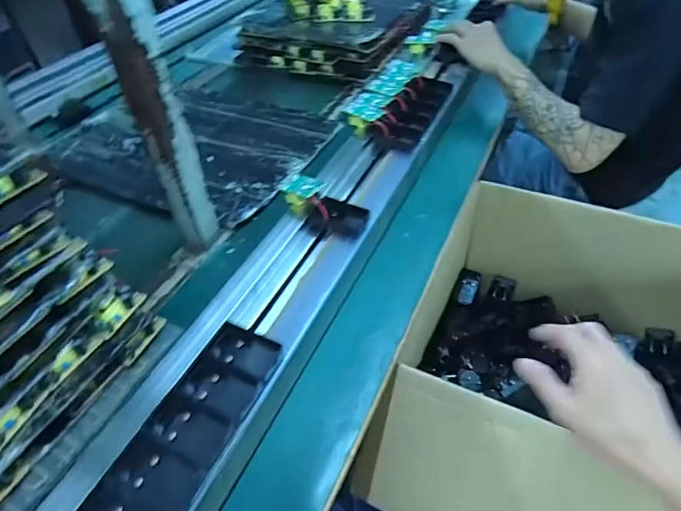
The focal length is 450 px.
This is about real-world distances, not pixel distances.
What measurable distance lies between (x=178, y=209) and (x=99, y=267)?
0.428 feet

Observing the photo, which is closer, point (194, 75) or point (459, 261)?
point (459, 261)

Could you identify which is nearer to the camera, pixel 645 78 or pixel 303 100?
pixel 645 78

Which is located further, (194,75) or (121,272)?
(194,75)

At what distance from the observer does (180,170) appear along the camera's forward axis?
1.757 feet

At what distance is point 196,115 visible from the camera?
2.827ft

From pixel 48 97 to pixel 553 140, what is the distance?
36.77 inches

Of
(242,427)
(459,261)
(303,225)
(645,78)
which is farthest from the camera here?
(459,261)

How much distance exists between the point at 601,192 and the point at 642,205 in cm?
111.4

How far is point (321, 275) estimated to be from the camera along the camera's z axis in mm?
531

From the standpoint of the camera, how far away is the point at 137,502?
1.190 ft

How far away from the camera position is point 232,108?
0.908 metres

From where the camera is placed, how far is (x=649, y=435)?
1.170 feet

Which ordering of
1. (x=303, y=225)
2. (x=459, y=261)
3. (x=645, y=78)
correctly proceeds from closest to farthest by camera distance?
(x=303, y=225) → (x=645, y=78) → (x=459, y=261)

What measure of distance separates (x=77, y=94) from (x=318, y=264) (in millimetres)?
702

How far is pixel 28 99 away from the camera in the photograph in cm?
82.1

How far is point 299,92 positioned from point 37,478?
2.684 ft

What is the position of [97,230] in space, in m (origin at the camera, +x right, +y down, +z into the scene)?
(-0.372, -0.038, 0.686)

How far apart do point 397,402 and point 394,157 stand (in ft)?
1.172

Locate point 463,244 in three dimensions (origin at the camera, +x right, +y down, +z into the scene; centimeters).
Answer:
(23.3, -2.1, 85.1)

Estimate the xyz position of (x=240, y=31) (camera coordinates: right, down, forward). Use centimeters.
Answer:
(-23.3, -52.1, 104.0)

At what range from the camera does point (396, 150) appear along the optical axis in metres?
0.694

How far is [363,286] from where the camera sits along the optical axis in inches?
23.05
